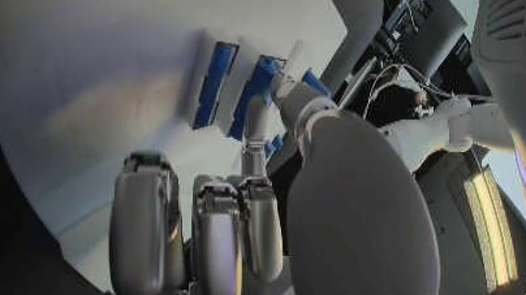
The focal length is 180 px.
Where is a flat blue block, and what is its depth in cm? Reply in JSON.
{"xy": [214, 85], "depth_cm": 10.4}
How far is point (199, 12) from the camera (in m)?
0.07
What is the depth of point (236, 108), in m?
0.13
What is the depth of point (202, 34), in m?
0.09
